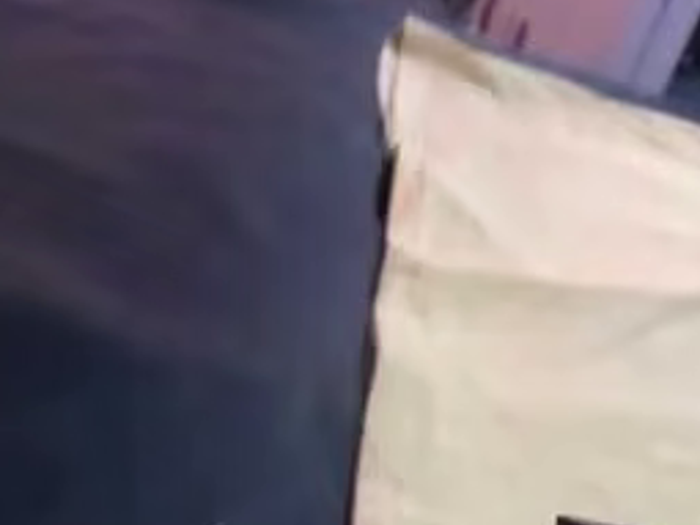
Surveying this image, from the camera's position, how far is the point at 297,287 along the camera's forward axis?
1.183ft

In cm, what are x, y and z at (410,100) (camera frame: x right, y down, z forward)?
(3.6, -9.4, 54.0)

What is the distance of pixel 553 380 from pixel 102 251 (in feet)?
0.59

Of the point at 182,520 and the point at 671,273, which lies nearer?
the point at 182,520

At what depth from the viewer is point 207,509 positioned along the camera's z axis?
0.845 ft

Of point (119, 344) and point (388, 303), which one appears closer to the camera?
point (119, 344)

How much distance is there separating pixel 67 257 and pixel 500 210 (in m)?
0.22

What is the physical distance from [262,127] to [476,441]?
0.714ft

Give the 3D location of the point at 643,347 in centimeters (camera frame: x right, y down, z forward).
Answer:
(12.9, 3.8, 39.1)

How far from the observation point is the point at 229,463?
275 mm

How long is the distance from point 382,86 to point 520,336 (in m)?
0.23

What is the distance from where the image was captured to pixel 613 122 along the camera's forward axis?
0.61 m

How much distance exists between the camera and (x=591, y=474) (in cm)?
31.4

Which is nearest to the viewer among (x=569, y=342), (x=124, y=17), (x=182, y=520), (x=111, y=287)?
(x=182, y=520)

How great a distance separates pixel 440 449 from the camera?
0.30 m

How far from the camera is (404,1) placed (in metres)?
3.47

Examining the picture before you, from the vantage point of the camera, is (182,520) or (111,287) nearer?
(182,520)

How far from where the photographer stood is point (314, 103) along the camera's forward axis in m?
0.50

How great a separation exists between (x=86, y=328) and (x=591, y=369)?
0.20 m

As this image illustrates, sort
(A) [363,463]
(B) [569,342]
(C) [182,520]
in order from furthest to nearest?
(B) [569,342] → (A) [363,463] → (C) [182,520]

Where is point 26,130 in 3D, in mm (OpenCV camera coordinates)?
(-141, -57, 399)

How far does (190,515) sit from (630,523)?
0.15 meters

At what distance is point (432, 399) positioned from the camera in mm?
325
